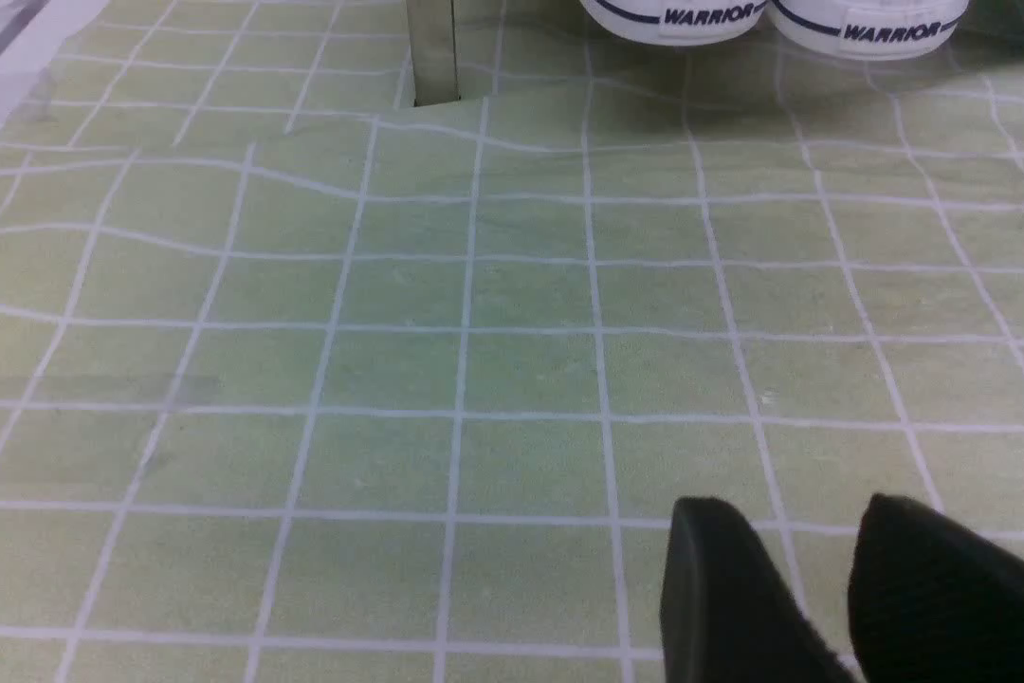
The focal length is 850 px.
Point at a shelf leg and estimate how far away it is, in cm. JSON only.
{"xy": [432, 52], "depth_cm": 38.4}
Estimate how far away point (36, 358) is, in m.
0.30
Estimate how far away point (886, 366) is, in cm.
29.0
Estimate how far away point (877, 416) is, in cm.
27.5
